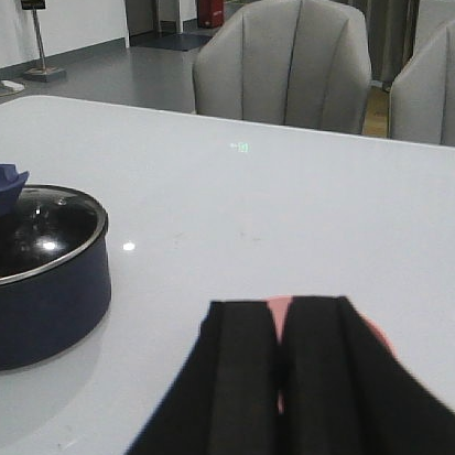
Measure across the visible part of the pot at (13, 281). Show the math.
Physical size ≈ 16.7 cm
Edges: (13, 166), (13, 367)
Apparent size = 367 - 166 = 201 px
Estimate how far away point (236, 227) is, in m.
0.66
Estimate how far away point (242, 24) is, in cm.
145.5
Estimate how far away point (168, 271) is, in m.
0.57
